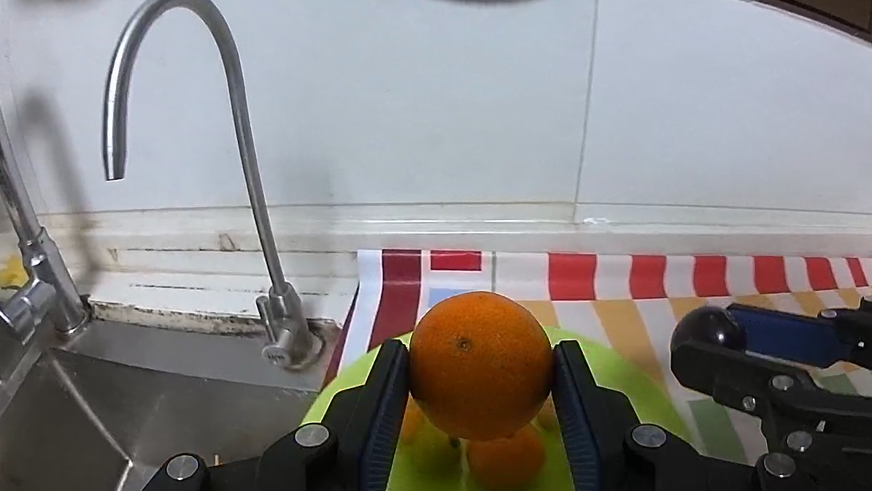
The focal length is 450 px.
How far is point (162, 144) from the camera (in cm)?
32.1
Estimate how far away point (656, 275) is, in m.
0.370
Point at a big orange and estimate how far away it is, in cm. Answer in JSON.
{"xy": [482, 356], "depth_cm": 10.6}
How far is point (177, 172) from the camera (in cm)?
33.6
